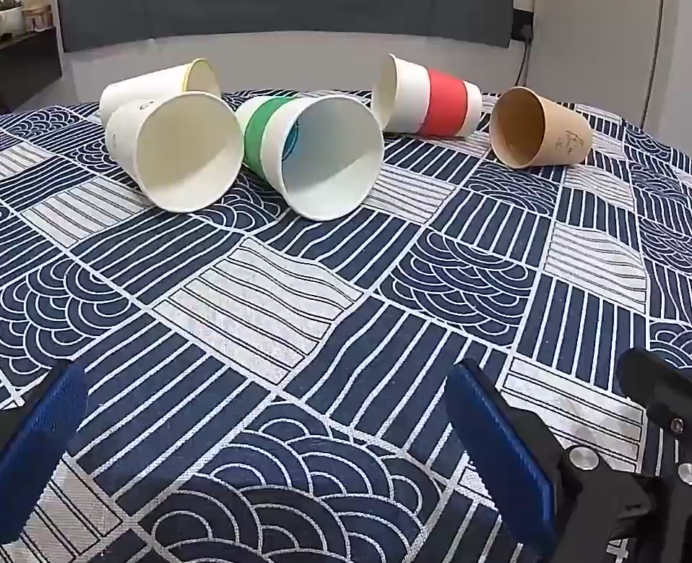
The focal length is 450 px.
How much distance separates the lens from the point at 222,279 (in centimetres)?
21.1

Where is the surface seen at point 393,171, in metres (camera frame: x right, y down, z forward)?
(0.037, -0.082, 0.330)

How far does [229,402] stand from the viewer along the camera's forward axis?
15.7 cm

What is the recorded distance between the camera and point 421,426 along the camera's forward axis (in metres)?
0.16

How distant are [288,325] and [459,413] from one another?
0.10m

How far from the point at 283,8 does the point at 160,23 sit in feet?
0.95

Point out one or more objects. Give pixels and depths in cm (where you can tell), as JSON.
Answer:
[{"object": "red band", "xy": [446, 103]}, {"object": "brown cup", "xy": [540, 128]}, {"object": "plain white cup", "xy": [179, 148], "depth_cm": 25.0}, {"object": "white fridge", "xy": [641, 7]}, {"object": "green band", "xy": [268, 126]}]

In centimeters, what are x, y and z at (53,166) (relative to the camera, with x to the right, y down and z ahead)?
(-23.3, -9.0, 29.3)

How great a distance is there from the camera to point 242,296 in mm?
203

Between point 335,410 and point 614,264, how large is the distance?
21.2cm

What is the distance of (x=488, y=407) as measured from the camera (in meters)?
0.10

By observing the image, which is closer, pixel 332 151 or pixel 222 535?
pixel 222 535

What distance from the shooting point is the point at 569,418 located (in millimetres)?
163

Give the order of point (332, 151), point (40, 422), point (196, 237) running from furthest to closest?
point (332, 151) → point (196, 237) → point (40, 422)

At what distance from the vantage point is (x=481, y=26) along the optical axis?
98.3 centimetres

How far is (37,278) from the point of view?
19.3 centimetres

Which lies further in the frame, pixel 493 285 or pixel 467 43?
pixel 467 43

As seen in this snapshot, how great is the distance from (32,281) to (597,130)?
595mm
